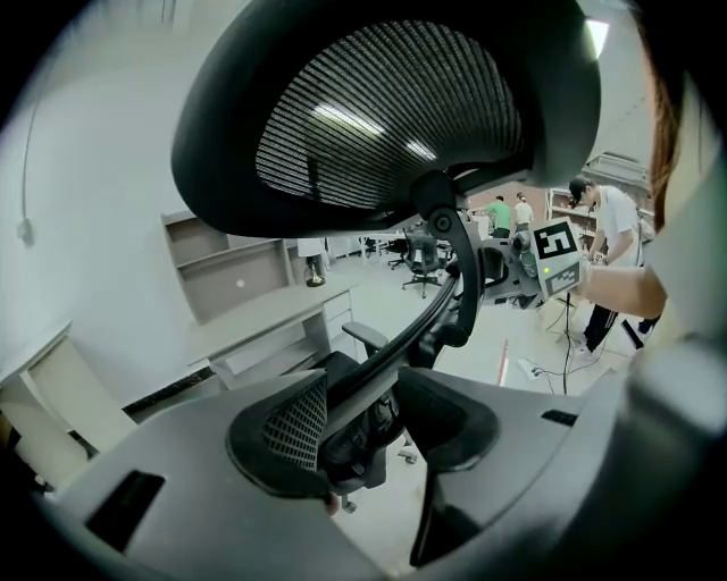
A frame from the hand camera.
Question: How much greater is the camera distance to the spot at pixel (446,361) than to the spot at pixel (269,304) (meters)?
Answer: 0.38 meters.

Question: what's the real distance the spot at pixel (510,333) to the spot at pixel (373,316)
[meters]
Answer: 1.55 meters.

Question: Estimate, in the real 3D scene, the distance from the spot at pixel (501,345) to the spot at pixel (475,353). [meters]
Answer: 0.32 meters.

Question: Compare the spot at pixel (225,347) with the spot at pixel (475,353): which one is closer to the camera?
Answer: The spot at pixel (225,347).

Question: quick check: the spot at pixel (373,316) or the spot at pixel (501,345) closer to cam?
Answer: The spot at pixel (501,345).

